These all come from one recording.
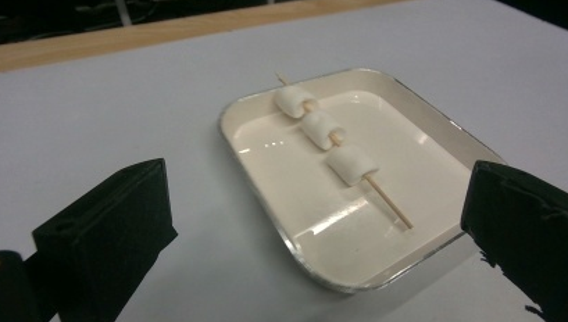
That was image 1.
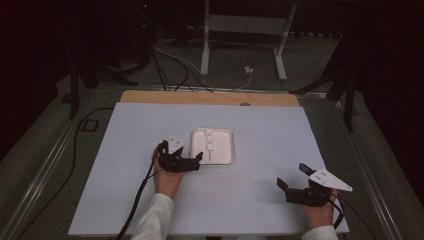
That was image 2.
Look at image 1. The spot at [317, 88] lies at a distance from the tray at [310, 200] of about 4 inches.
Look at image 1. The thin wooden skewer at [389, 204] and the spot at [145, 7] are 72 inches apart.
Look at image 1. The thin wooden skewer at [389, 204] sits 7 inches from the camera.
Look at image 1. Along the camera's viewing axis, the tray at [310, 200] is 7 inches out.
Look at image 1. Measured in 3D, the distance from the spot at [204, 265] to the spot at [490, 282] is 6 inches.
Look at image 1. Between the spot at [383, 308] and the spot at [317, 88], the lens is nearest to the spot at [383, 308].
